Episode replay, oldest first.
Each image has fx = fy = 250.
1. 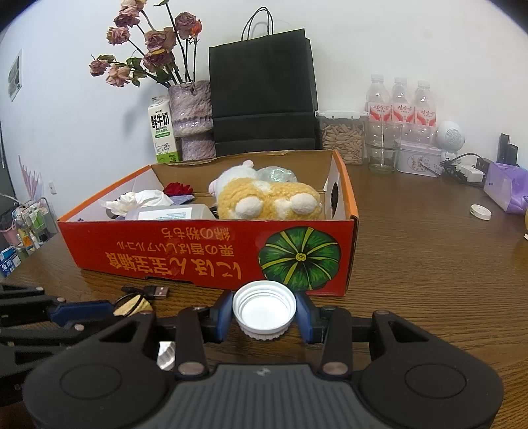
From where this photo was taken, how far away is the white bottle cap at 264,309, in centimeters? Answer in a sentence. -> In this image, the depth of the white bottle cap at 264,309 is roughly 13.4cm.
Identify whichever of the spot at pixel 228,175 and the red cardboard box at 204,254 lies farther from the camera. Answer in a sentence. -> Between the spot at pixel 228,175 and the red cardboard box at 204,254, the greater distance from the camera belongs to the spot at pixel 228,175.
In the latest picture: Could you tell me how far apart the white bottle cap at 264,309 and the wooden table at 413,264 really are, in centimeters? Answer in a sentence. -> The real-world distance between the white bottle cap at 264,309 and the wooden table at 413,264 is approximately 16.9cm.
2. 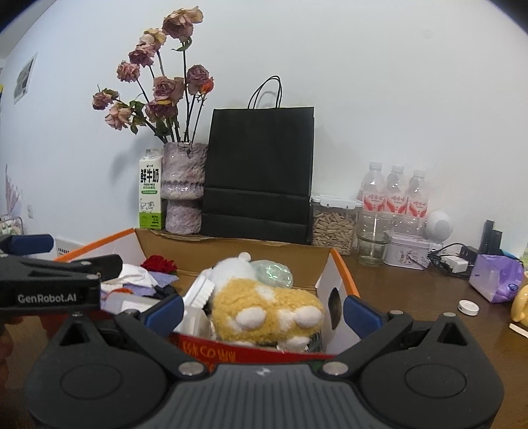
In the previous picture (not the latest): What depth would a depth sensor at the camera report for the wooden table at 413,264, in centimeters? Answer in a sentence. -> The z-distance from the camera to the wooden table at 413,264 is 21.4cm.
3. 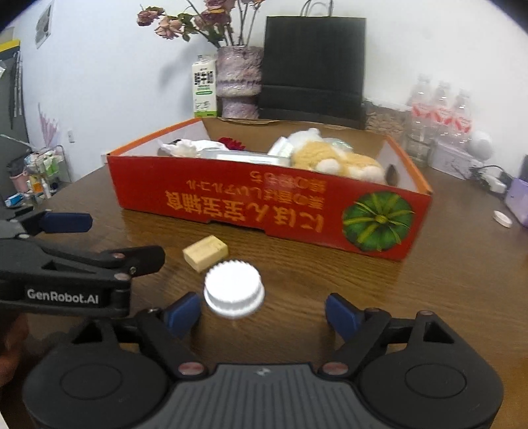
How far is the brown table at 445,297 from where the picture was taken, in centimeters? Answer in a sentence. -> Looking through the camera, the brown table at 445,297 is about 16.7cm away.
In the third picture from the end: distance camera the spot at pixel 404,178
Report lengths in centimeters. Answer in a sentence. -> The depth of the spot at pixel 404,178 is 43.5cm.
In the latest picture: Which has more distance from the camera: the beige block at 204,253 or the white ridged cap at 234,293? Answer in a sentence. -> When the white ridged cap at 234,293 and the beige block at 204,253 are compared by camera distance, the farther is the beige block.
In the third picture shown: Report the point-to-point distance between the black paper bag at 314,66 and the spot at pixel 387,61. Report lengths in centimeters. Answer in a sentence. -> The vector from the black paper bag at 314,66 to the spot at pixel 387,61 has a length of 22.0cm.
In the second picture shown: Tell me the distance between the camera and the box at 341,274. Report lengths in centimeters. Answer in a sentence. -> The box at 341,274 is at a depth of 26.7cm.
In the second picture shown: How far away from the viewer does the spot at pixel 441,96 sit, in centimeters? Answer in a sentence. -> The spot at pixel 441,96 appears at a camera distance of 47.3cm.
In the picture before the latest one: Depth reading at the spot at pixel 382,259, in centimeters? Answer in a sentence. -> Looking through the camera, the spot at pixel 382,259 is about 49.2cm away.
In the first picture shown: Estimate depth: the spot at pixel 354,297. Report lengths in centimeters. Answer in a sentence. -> Along the camera's viewing axis, the spot at pixel 354,297 is 18.9cm out.
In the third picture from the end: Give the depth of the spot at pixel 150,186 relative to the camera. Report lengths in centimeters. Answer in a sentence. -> The distance from the camera to the spot at pixel 150,186 is 40.0cm.
